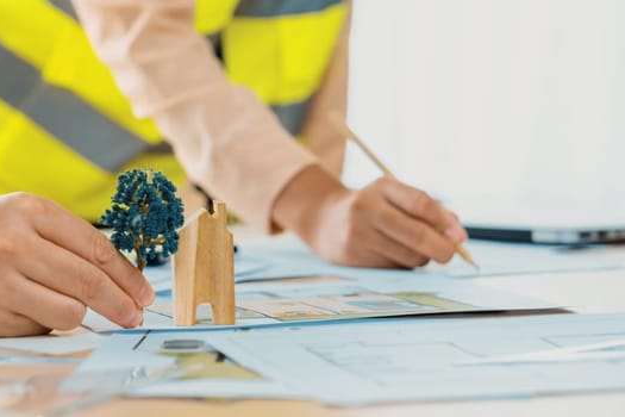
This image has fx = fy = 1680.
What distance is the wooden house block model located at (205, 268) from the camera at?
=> Around 38.5 inches
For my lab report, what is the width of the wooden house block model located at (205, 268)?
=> Around 1.4 inches
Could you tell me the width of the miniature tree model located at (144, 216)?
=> Around 1.8 inches
